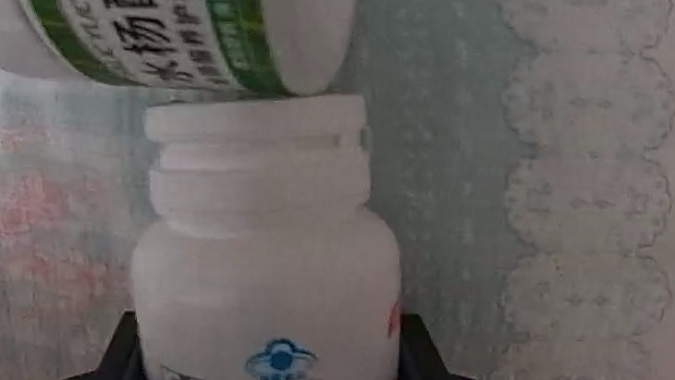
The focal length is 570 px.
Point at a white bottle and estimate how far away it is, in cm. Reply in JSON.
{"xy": [263, 278], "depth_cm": 8.5}
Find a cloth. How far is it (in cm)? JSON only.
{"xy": [674, 153], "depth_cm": 9.8}
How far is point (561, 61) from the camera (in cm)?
10.2
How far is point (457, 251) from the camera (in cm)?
11.4
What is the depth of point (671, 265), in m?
0.101
